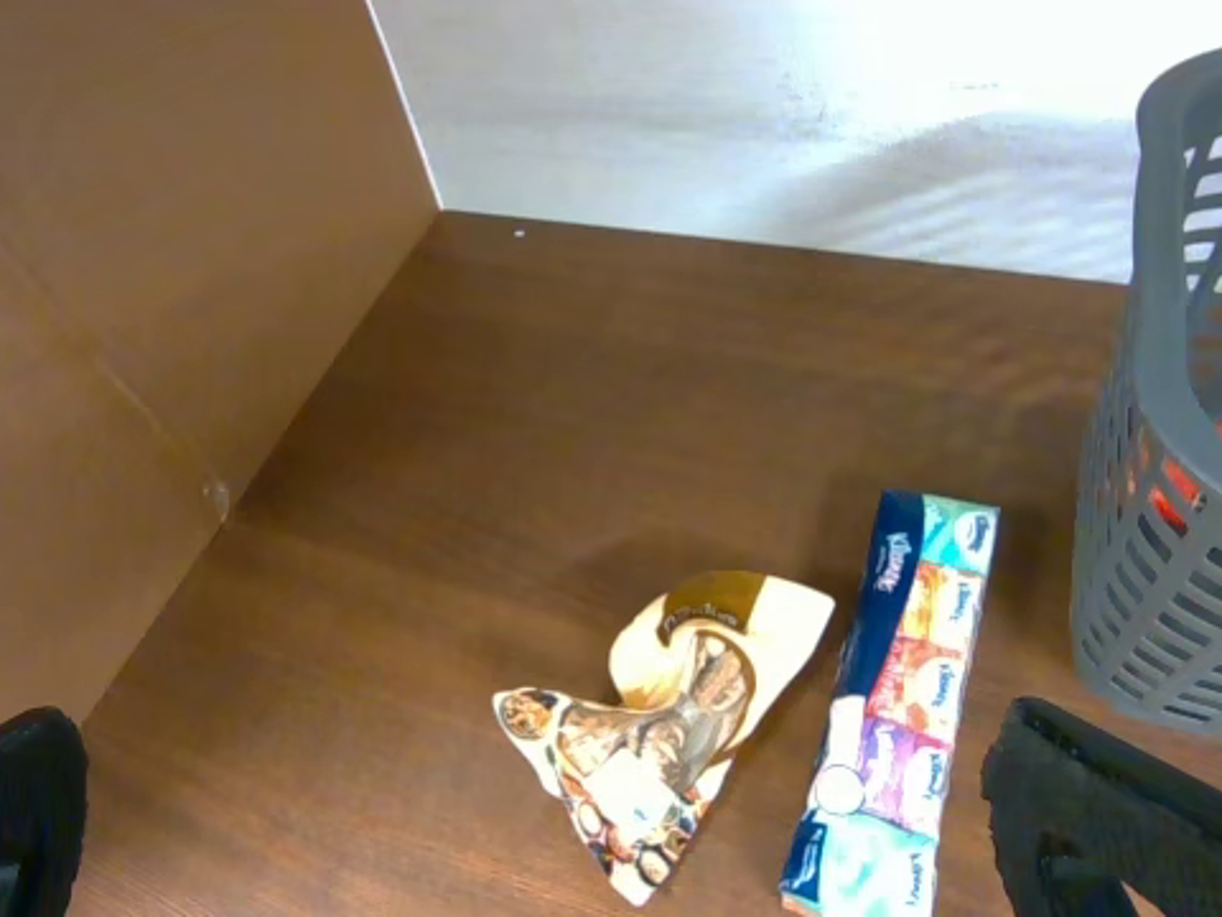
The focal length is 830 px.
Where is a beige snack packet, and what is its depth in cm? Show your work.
Position in the image: (711, 650)
Edge pixels: (563, 803), (828, 617)
Span in pixels = √((828 - 563)² + (803 - 617)²) = 324 px
Physical span ≈ 19.8 cm
Distance from the camera = focal length × physical span / span in pixels = 830 × 19.8 / 324 = 50.7 cm
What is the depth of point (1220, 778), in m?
0.465
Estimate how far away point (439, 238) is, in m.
0.899
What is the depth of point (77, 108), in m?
0.522
